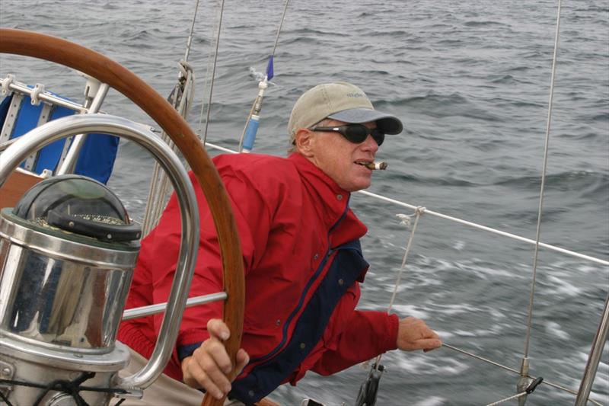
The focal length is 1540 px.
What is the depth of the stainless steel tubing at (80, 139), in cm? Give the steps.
Edge pixels: (100, 82), (69, 173)
Real span ≈ 23.3 cm
Span in pixels = √((100 − 69)² + (173 − 82)²) = 96 px
Distance = focal length × real span / span in pixels = 1540 × 23.3 / 96 = 373.8 cm
